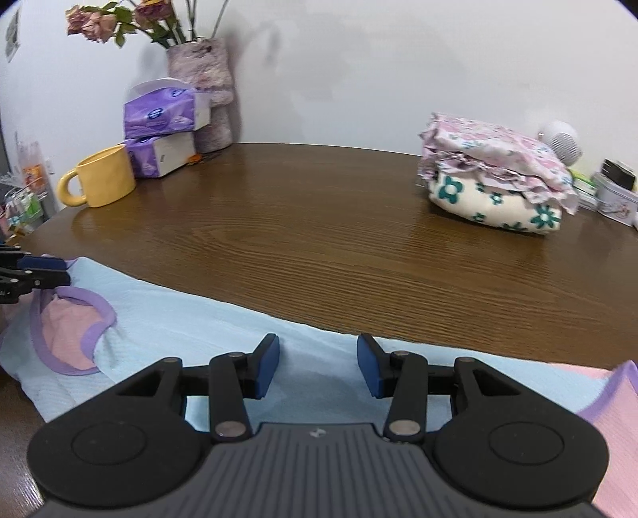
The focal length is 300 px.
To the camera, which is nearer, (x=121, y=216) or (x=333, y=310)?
(x=333, y=310)

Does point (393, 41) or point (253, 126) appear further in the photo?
point (253, 126)

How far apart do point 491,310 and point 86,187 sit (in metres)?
0.58

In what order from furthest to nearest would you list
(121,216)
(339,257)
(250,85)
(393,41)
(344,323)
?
(250,85) → (393,41) → (121,216) → (339,257) → (344,323)

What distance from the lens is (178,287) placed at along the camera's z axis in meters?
0.22

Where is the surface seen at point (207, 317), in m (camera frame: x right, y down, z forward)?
(-0.078, 0.031, 0.189)

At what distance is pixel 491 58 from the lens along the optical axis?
0.40 metres

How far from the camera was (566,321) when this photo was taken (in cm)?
17.2

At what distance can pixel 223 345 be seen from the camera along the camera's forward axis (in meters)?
0.17

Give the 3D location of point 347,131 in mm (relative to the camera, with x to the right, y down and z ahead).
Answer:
(52, -292, 571)

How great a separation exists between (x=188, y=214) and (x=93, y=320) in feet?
0.59

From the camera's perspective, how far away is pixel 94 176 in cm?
36.7

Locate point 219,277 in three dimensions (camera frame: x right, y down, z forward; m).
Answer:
(-0.082, 0.005, 0.229)

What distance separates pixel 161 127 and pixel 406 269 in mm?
485

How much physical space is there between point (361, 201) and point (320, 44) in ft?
1.33

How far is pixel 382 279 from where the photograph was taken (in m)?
0.22

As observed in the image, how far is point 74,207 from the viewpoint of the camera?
1.348 feet

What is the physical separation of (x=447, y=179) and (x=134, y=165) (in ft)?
1.72

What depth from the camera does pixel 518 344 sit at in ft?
0.53

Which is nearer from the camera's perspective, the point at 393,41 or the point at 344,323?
the point at 344,323

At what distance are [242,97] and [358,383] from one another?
646 millimetres

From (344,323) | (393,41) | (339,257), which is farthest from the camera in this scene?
(393,41)

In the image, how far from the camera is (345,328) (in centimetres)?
18.4
